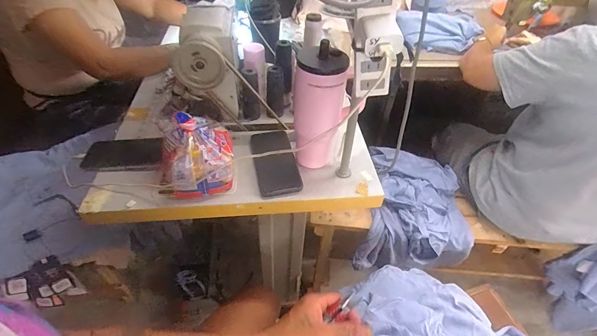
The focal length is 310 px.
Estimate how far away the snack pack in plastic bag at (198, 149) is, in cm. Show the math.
Edges: (184, 111), (184, 199)
Real size parallel to the image plane ≈ 15.4 cm
Size in the image = 199 - 111 = 88 px
Depth = focal length * real size / size in the image = 310 * 15.4 / 88 = 54.2 cm
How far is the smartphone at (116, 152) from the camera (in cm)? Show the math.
Edges: (84, 156), (162, 154)
Real size parallel to the image plane ≈ 15.5 cm
Size in the image = sqrt((162 - 84)^2 + (156 - 154)^2) = 78 px
Depth = focal length * real size / size in the image = 310 * 15.5 / 78 = 61.6 cm
